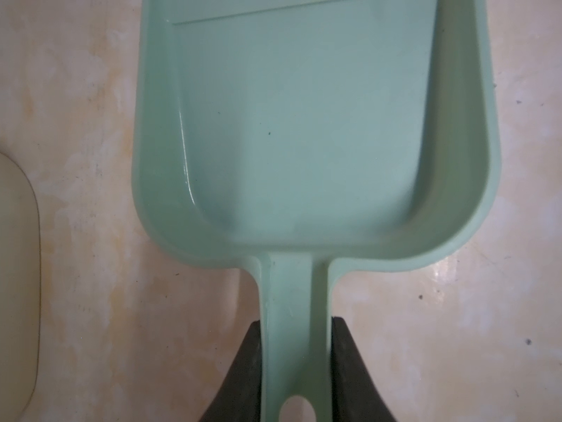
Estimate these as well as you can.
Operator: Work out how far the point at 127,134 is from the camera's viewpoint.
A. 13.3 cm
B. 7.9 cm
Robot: A
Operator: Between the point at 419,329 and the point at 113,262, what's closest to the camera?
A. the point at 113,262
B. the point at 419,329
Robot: B
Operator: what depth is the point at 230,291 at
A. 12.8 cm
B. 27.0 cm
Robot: A
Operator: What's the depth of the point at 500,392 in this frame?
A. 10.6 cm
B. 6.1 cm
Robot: A
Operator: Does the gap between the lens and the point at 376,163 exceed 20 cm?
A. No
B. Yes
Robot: A
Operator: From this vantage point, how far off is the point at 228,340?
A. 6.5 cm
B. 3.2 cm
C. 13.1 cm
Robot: C
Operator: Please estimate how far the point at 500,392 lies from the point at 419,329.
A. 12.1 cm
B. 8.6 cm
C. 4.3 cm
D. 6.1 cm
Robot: C
